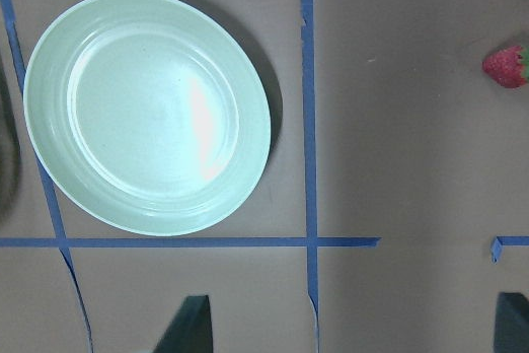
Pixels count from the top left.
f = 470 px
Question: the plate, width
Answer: I'd put it at 197 mm.

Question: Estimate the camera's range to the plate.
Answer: Estimated at 395 mm.

